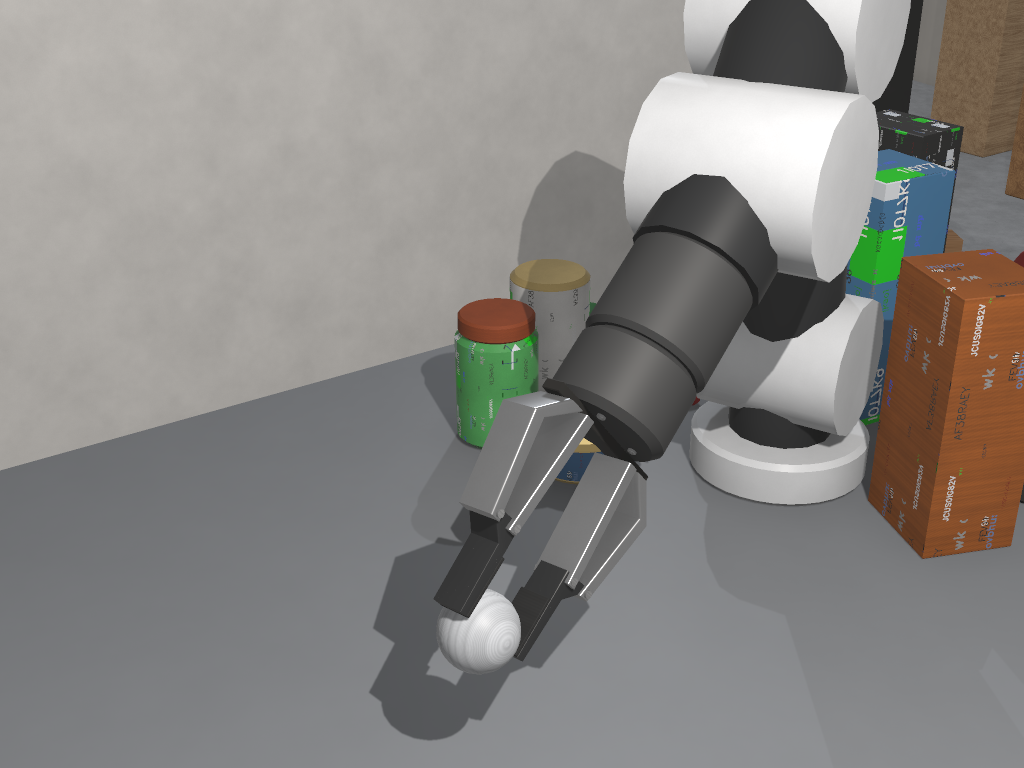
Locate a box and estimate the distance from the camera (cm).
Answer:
[953, 404], 81.1 cm

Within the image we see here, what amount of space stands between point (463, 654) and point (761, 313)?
0.39 metres

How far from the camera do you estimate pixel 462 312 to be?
97.9 cm

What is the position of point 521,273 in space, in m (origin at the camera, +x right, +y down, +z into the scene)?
(0.008, -0.090, 1.019)

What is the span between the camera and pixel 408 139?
56.93 inches

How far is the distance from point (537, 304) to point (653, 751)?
41.2cm

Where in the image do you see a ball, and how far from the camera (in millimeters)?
[480, 635], 611 millimeters

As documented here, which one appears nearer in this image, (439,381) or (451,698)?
(451,698)

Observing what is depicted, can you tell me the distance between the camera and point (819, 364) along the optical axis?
0.88 meters

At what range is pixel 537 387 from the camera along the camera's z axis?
1.00m

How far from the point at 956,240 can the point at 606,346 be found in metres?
0.84

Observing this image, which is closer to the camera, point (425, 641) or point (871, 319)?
point (425, 641)

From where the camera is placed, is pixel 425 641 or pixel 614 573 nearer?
pixel 425 641

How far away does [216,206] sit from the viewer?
52.79 inches

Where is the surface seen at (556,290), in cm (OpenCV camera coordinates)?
(3.5, -7.4, 99.6)

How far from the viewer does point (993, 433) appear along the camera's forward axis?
0.83 m

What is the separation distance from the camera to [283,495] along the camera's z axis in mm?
944

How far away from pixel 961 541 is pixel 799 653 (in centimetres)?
17.1

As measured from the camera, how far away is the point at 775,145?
0.66 metres
